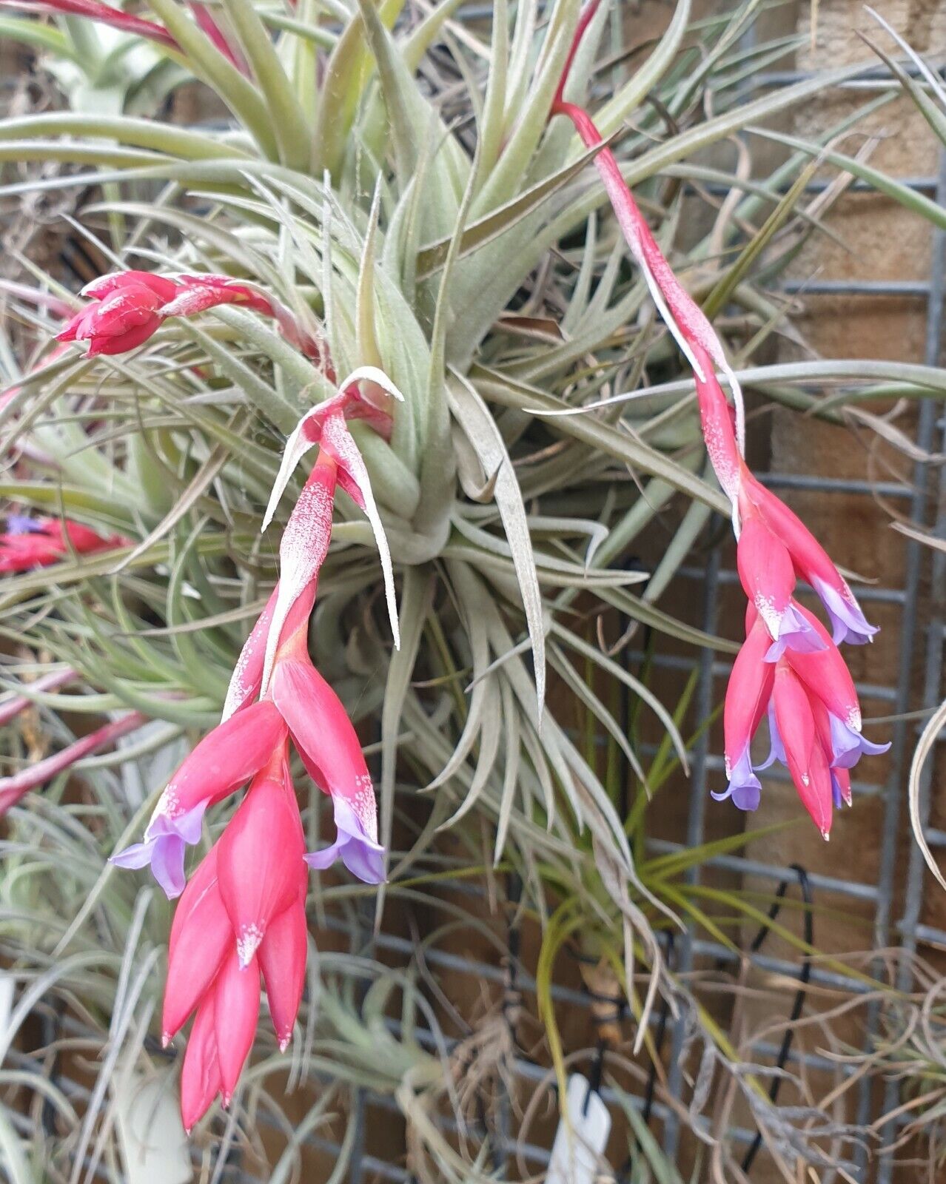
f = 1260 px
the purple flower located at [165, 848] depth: 223 mm
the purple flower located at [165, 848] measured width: 16 mm
